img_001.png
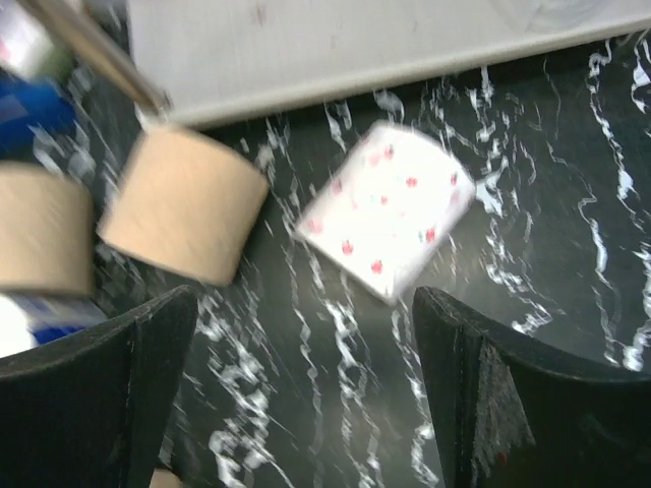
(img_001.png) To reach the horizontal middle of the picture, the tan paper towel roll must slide right.
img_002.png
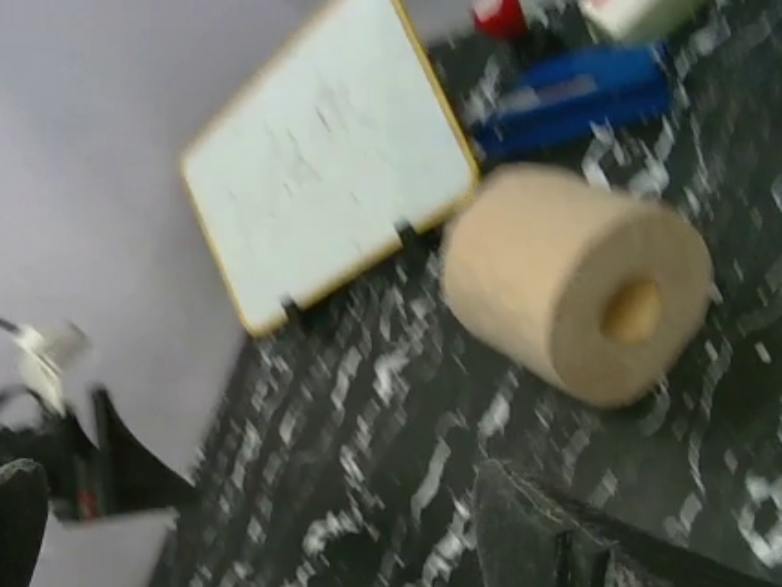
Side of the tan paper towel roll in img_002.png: right.
